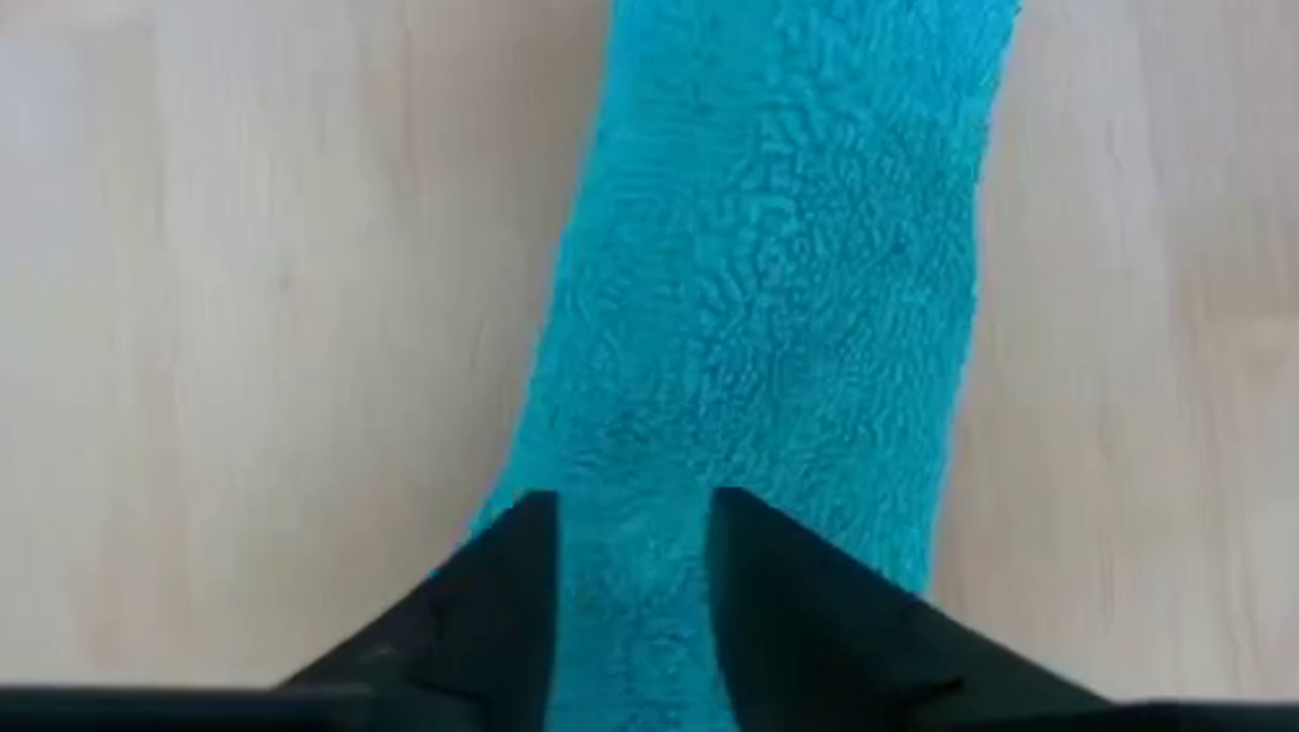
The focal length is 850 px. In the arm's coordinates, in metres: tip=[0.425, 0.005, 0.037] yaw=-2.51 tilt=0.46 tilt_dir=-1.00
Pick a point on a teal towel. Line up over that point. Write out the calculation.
Teal towel: at (758, 329)
Going straight down, the gripper lands at: (629, 522)
Offset right in the picture ≈ 0.019 m
Offset up in the picture ≈ 0.028 m
Picture right, in the arm's axes = (cos(yaw), sin(yaw)) = (cos(-2.51), sin(-2.51)) = (-0.807, -0.590)
Picture up, in the arm's axes = (-sin(yaw), cos(yaw)) = (0.590, -0.807)
Move = offset right * picture right + offset up * picture up = 0.019 * (-0.807, -0.590) + 0.028 * (0.590, -0.807) = (0.001, -0.034) m
New position = tip + move = (0.425, 0.005) + (0.001, -0.034) = (0.426, -0.029) m
Distance to move = sqrt(0.001^2 + (-0.034)^2) = 0.034 m
Lined up before the move (within 0.02 m)? 0.034 >= 0.02, so no
